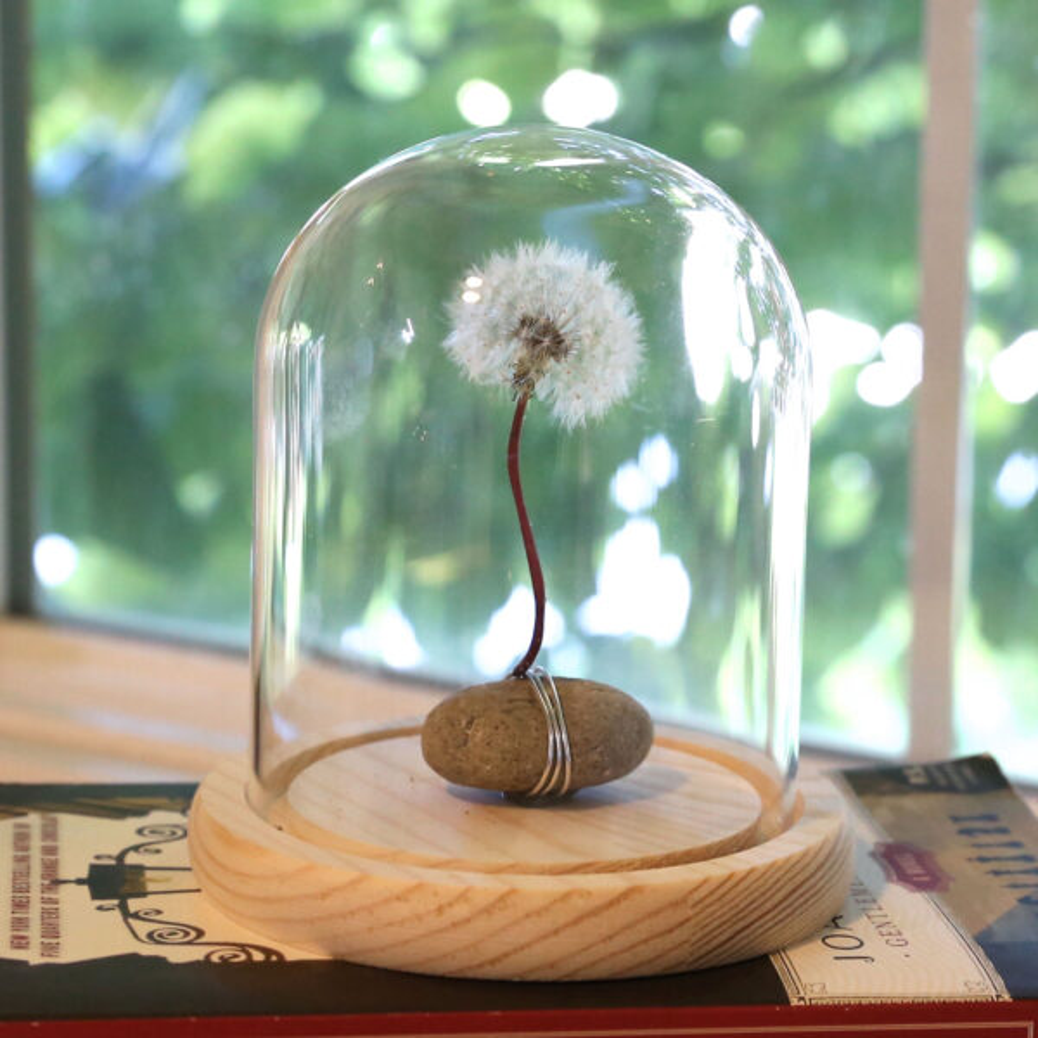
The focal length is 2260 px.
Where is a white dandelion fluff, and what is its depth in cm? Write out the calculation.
Pixel: (547, 329)
Edges: (457, 288), (635, 371)
Apparent size = sqrt((635 - 457)**2 + (371 - 288)**2) = 196 px
Real size ~ 3.7 cm
Distance = focal length * real size / apparent size = 2260 * 3.7 / 196 = 42.7 cm
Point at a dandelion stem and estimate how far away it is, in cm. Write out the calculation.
Pixel: (526, 544)
Edges: (519, 395), (523, 675)
Apparent size = sqrt((523 - 519)**2 + (675 - 395)**2) = 280 px
Real size ~ 5.4 cm
Distance = focal length * real size / apparent size = 2260 * 5.4 / 280 = 43.6 cm
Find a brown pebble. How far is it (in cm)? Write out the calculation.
Pixel: (521, 734)
Edges: (422, 739), (651, 729)
Apparent size = sqrt((651 - 422)**2 + (739 - 729)**2) = 229 px
Real size ~ 4.3 cm
Distance = focal length * real size / apparent size = 2260 * 4.3 / 229 = 42.4 cm
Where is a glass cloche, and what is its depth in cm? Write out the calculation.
Pixel: (531, 521)
Edges: (511, 971), (538, 127)
Apparent size = sqrt((538 - 511)**2 + (971 - 127)**2) = 844 px
Real size ~ 16.9 cm
Distance = focal length * real size / apparent size = 2260 * 16.9 / 844 = 45.3 cm
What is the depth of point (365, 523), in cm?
47.0
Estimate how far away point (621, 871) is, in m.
0.39
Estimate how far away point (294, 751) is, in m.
0.46
